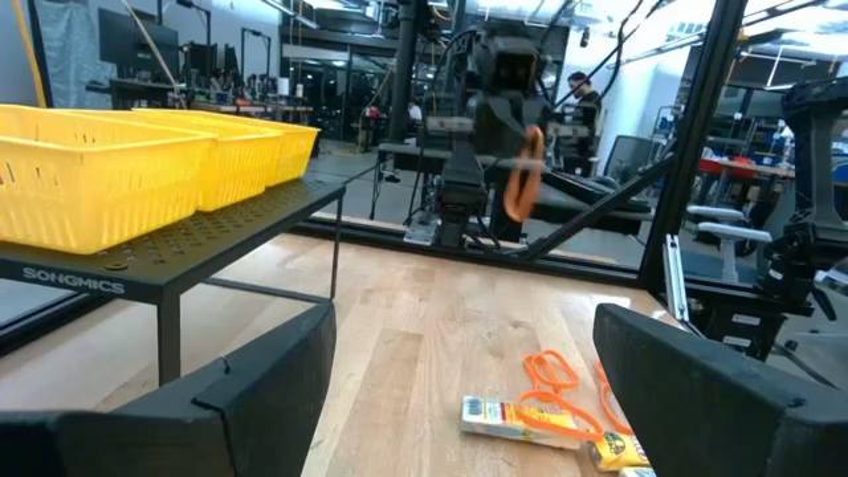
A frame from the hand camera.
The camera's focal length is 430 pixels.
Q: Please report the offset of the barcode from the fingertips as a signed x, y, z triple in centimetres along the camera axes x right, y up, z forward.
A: 3.0, -11.6, 25.2
